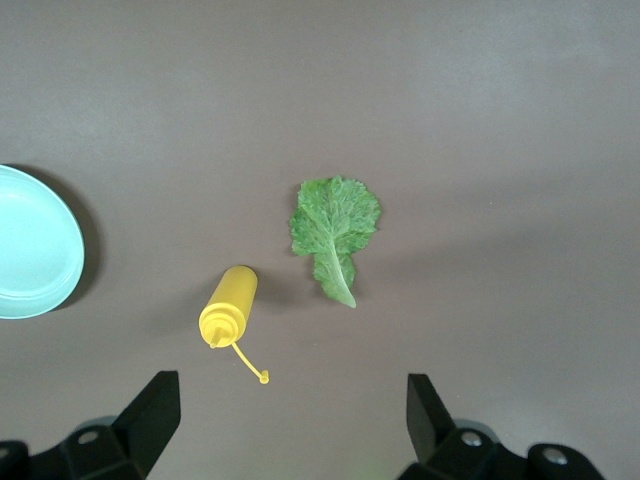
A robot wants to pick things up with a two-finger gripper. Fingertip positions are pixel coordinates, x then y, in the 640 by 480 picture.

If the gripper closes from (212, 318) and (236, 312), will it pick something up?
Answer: No

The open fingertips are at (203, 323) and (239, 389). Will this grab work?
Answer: No

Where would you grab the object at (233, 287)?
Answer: [[194, 305], [255, 327]]

